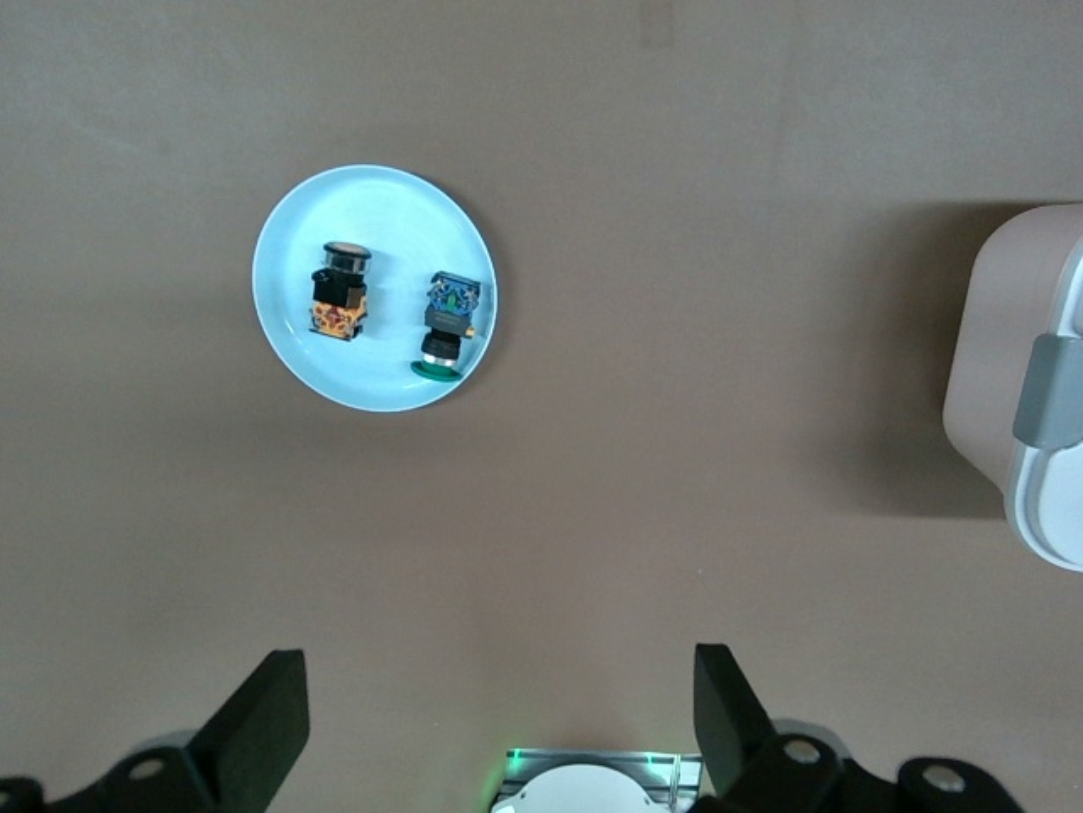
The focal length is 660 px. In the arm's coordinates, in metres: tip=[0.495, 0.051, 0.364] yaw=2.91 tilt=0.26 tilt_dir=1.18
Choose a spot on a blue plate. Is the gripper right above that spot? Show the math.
Blue plate: pixel (418, 236)
Where the gripper would land: (552, 332)
Error right in the image ≈ -0.098 m
Error up in the image ≈ 0.077 m
Image right, in the arm's axes = (cos(yaw), sin(yaw)) = (cos(2.91), sin(2.91)) = (-0.973, 0.230)
Image up, in the arm's axes = (-sin(yaw), cos(yaw)) = (-0.230, -0.973)
Move = error right · image right + error up · image up = -0.098 · (-0.973, 0.230) + 0.077 · (-0.230, -0.973) = (0.078, -0.097) m
Goal = tip + move = (0.495, 0.051) + (0.078, -0.097) = (0.573, -0.046) m
Length of the move = √(0.078² + (-0.097)²) = 0.124 m
Lined up (within 0.02 m)? 0.124 ≥ 0.02, so no
